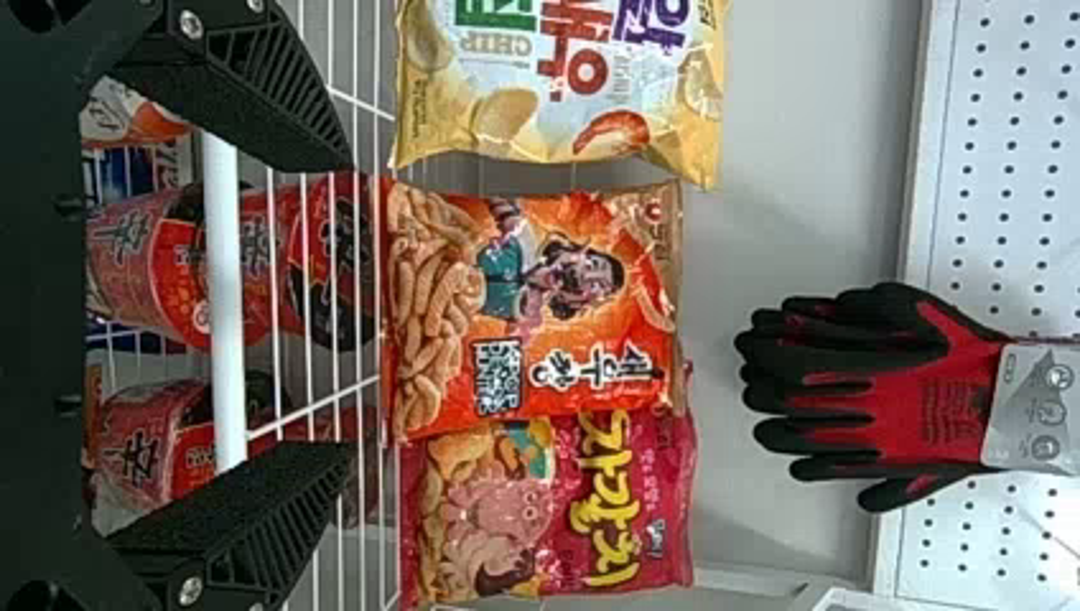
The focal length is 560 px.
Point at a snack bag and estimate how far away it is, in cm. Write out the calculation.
Location: (546, 82)
Edge pixels: (398, 83), (721, 94)
Size in pixels = √((721 − 398)² + (94 − 83)²) = 323 px
True size ≈ 22.0 cm
Distance from the camera = focal length × true size / size in pixels = 560 × 22.0 / 323 = 38.1 cm
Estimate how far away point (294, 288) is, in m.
0.37
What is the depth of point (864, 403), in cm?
33.4
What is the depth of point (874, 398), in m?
0.33
